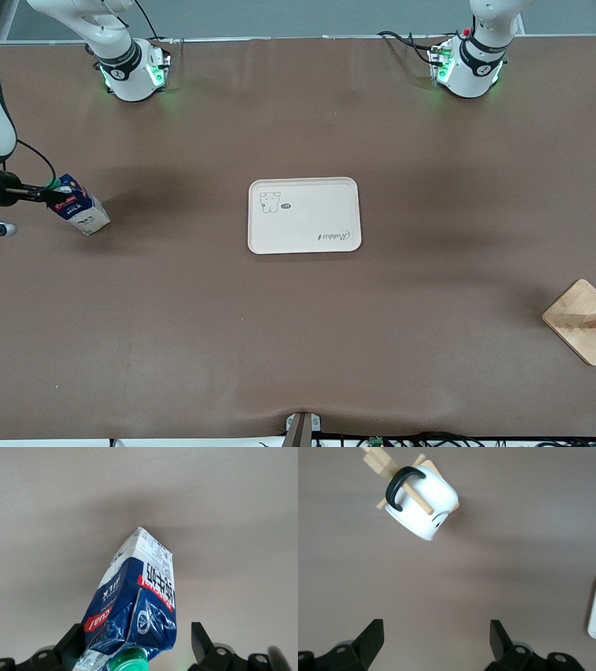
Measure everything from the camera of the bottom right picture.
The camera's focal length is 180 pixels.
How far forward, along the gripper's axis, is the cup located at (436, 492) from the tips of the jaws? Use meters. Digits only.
0.106
